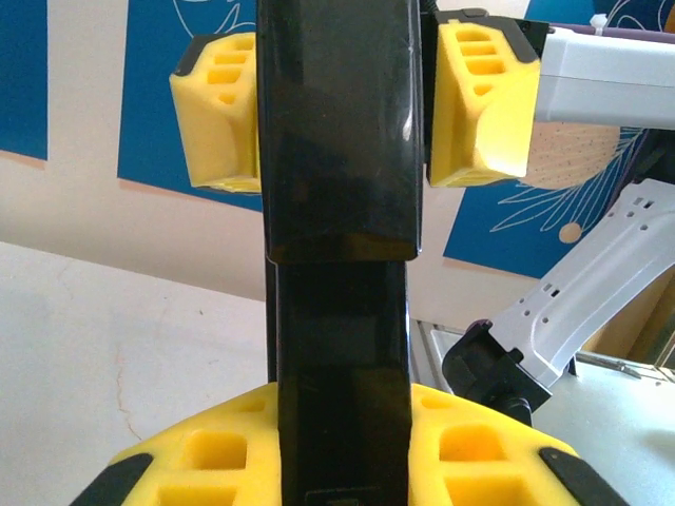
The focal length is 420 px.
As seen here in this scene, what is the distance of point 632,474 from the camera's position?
483 millimetres

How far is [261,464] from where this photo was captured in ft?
0.198

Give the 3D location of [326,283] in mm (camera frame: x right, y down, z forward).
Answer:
(-2, 5, 66)

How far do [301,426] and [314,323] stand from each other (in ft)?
0.061

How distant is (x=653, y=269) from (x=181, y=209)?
0.618 m

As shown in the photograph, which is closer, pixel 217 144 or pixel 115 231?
pixel 217 144

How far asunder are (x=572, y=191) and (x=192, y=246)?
615mm

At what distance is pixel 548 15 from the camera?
573mm

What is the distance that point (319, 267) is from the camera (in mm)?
66

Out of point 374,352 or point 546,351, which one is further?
point 546,351

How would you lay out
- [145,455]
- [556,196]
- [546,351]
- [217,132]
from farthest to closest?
1. [556,196]
2. [546,351]
3. [217,132]
4. [145,455]

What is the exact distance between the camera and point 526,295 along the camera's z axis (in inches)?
15.04

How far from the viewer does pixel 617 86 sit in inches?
10.74

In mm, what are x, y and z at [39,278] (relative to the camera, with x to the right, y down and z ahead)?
(-413, 37, 568)

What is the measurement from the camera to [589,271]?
35.1cm

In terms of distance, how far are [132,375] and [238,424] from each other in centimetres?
43.4

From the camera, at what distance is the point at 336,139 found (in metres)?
0.063
